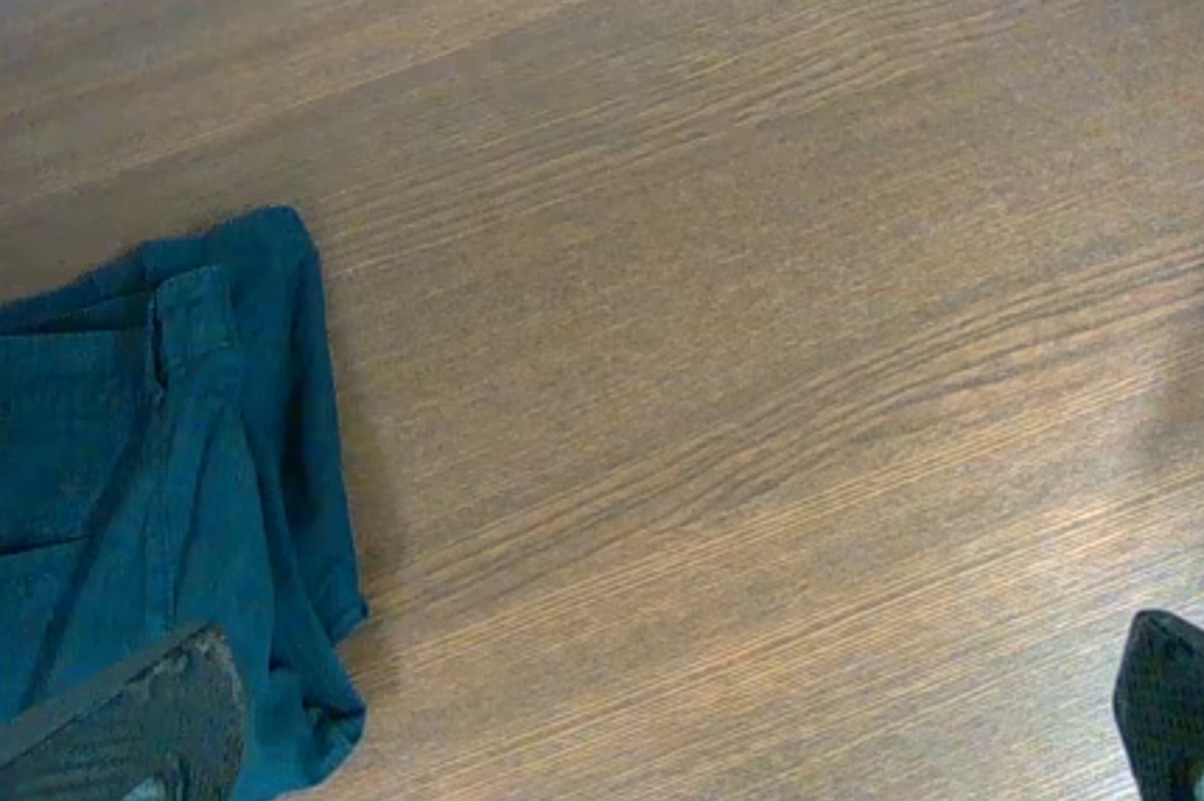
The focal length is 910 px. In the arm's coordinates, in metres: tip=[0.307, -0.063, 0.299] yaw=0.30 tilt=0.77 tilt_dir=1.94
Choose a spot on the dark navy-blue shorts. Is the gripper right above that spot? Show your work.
Dark navy-blue shorts: pixel (40, 511)
Spot straight below the gripper: (728, 642)
Error right in the picture ~ -0.291 m
Error up in the picture ~ 0.048 m
Picture right, in the arm's axes = (cos(yaw), sin(yaw)) = (cos(0.30), sin(0.30)) = (0.955, 0.296)
Picture up, in the arm's axes = (-sin(yaw), cos(yaw)) = (-0.296, 0.955)
Move = error right * picture right + error up * picture up = -0.291 * (0.955, 0.296) + 0.048 * (-0.296, 0.955) = (-0.292, -0.040) m
Goal = tip + move = (0.307, -0.063) + (-0.292, -0.040) = (0.015, -0.103) m
Distance to move = sqrt((-0.292)**2 + (-0.040)**2) = 0.295 m
Lined up (within 0.02 m)? 0.295 >= 0.02, so no
